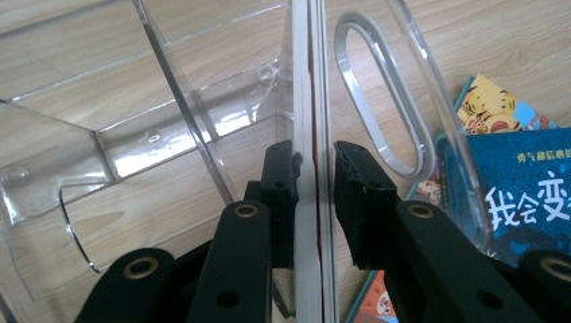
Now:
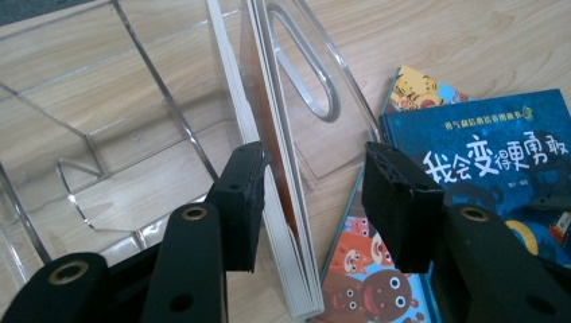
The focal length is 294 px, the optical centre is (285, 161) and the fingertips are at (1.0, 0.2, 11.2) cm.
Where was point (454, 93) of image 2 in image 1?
[534, 115]
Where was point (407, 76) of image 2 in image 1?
[481, 88]
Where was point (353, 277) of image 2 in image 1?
[385, 320]
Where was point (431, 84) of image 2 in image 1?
[508, 101]
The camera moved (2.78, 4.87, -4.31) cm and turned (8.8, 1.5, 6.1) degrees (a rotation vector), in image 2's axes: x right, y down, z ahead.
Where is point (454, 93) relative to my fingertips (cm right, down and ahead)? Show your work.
Match in image 1: (534, 115)
Lens distortion: small
Corrected for the turn = (534, 115) rotated by (-8.8, -1.5, -6.1) degrees = (513, 136)
Shift in x = 513 - 454 = 59 px
Pixels from centre = 513 - 285 = 228 px
Depth = (focal length · move right - pixels from centre · move ahead) / shift = (294 · 2.78 - 228 · (-4.31)) / 59 = (817.32 - (-982.68)) / 59 = 1800 / 59 = 30.5 cm
Right of the camera ≈ 17.7 cm
Down from the camera ≈ -7.1 cm
From the fingertips = (right, down, depth) - fingertips = (17.7, -7.1, 30.5) - (1.0, 0.2, 11.2) = (16.7, -7.3, 19.3) cm
Between the fingers? no
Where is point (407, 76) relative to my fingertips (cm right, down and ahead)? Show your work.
Match in image 1: (481, 88)
Lens distortion: small
Corrected for the turn = (481, 88) rotated by (-8.8, -1.5, -6.1) degrees = (458, 116)
Shift in x = 458 - 407 = 51 px
Pixels from centre = 458 - 285 = 173 px
Depth = (focal length · move right - pixels from centre · move ahead) / shift = (294 · 2.78 - 173 · (-4.31)) / 51 = (817.32 - (-745.63)) / 51 = 1562.95 / 51 = 30.6 cm
Right of the camera ≈ 12.8 cm
Down from the camera ≈ -9.0 cm
From the fingertips = (right, down, depth) - fingertips = (12.8, -9.0, 30.6) - (1.0, 0.2, 11.2) = (11.8, -9.2, 19.4) cm
Between the fingers? no
